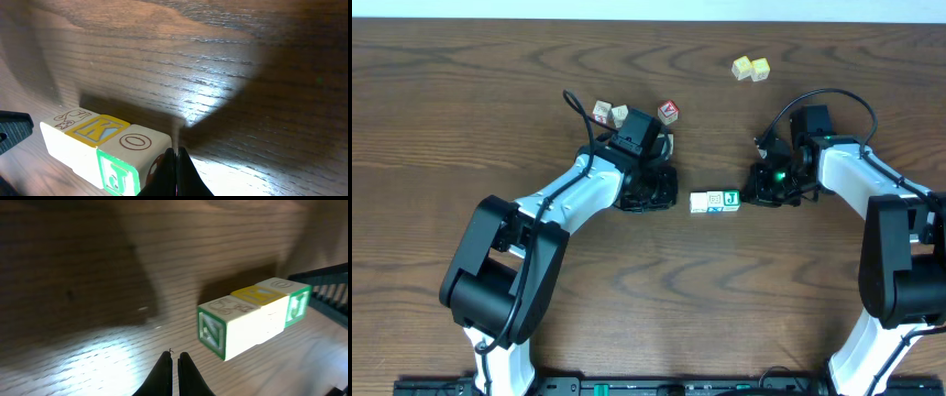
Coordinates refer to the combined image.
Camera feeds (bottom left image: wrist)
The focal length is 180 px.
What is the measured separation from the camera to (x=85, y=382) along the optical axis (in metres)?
0.101

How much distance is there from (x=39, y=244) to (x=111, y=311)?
4.4 centimetres

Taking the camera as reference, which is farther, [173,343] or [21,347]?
[173,343]

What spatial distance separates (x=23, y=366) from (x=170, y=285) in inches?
3.32

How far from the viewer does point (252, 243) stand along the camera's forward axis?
0.135 m

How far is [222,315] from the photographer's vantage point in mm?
108

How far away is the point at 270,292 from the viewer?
13.1 cm

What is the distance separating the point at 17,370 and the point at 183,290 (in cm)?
9.4

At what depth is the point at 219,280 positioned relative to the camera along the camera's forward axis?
13.0 centimetres

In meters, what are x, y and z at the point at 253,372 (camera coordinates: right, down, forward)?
(0.088, 0.083, 0.197)

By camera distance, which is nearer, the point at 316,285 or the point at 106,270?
the point at 106,270

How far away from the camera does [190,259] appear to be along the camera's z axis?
0.112 metres

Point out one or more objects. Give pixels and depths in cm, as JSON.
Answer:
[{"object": "yellow-topped block", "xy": [255, 296], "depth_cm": 12.7}]

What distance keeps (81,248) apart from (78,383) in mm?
74

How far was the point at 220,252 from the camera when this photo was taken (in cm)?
12.2

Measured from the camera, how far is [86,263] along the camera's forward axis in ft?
0.273

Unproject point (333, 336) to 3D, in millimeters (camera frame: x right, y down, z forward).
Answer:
(275, 67, 304)

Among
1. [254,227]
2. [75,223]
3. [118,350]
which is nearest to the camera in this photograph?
[75,223]
